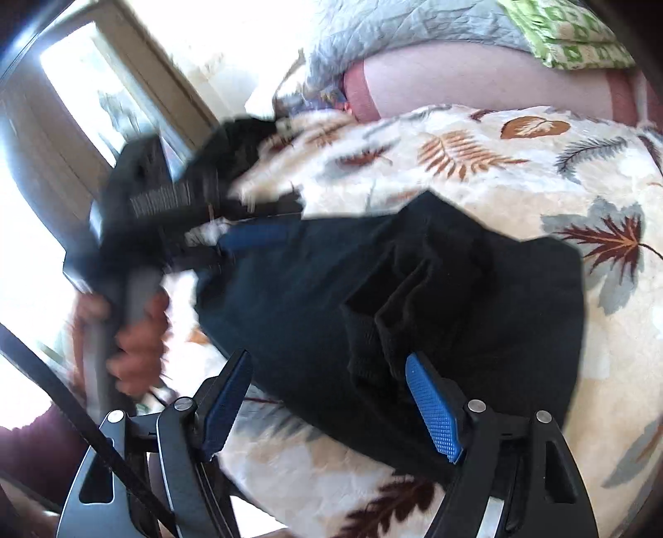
[request] Is the point at (x=272, y=495) in excess of 300 mm from the lens? Yes or no?
[reply] no
[request] i need the depth for the point at (x=538, y=305)
[reply] roughly 124 mm
[request] Tell me the distance between the camera and the point at (x=296, y=432).
[reply] roughly 153 mm
[request] At what distance from the camera does the point at (x=320, y=463) appear?
[reply] roughly 133 mm
